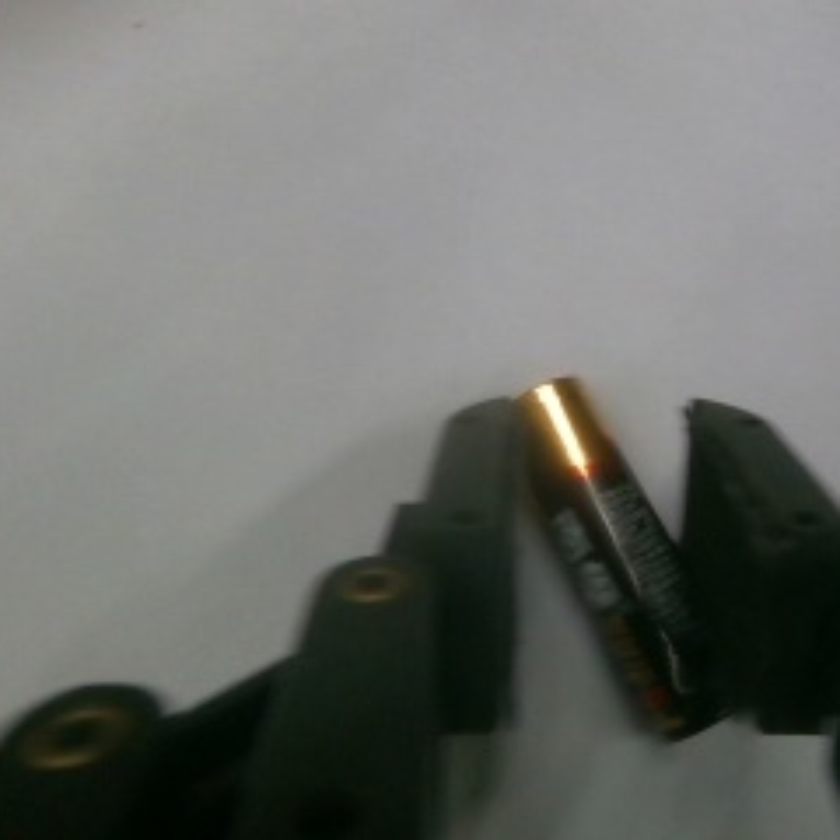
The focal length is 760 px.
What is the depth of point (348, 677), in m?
0.058
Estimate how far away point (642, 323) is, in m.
0.128
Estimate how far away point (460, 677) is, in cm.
7.3
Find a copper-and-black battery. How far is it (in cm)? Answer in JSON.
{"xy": [614, 547], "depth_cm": 8.8}
